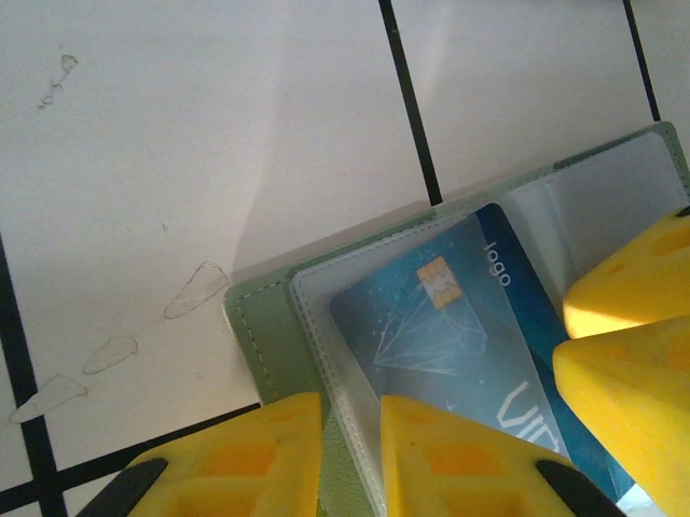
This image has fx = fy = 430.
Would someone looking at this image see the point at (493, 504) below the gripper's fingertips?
Yes.

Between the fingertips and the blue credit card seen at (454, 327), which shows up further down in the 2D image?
The fingertips are further down in the 2D image.

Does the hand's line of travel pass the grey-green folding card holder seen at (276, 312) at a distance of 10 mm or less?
no

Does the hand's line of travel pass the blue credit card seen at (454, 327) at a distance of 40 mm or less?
yes

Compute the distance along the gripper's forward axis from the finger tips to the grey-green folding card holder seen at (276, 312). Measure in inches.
About 0.5 in along the axis.

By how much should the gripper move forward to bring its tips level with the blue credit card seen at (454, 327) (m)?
0.018 m.

